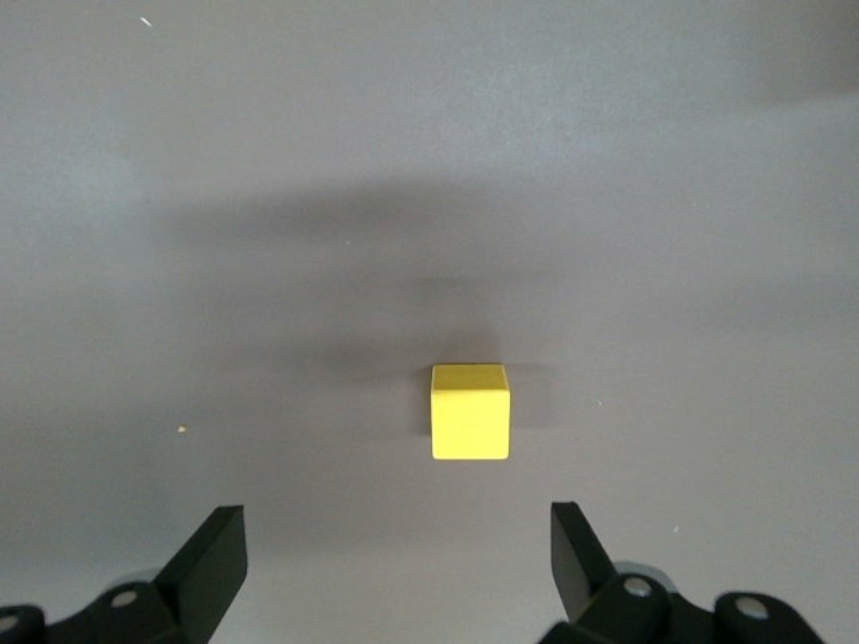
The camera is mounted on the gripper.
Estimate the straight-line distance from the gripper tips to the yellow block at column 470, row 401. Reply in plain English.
17.0 cm, roughly.
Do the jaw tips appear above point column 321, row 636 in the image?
Yes.
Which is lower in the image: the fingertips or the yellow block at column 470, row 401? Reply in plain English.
The fingertips are lower in the image.
